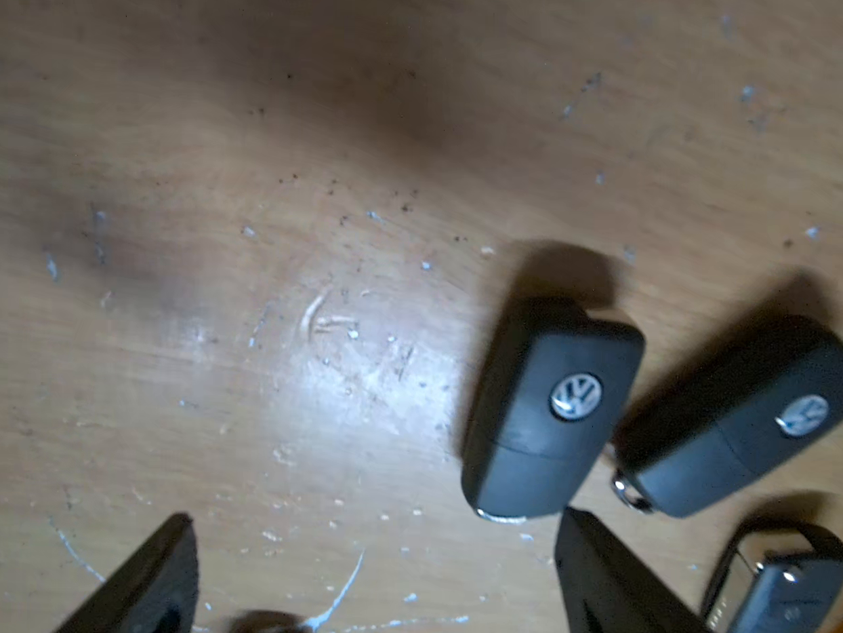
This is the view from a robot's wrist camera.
Prompt: Were the black Volkswagen-badged car key at x=554, y=406 swapped with the similar key at x=740, y=421, would the black Volkswagen-badged car key at x=554, y=406 move toward the right side of the frame?
Response: yes

Prompt: Which way should a wrist camera swing, left or right, to re-center its view from the black Volkswagen-badged car key at x=554, y=406 to the similar key at x=740, y=421?
Response: right

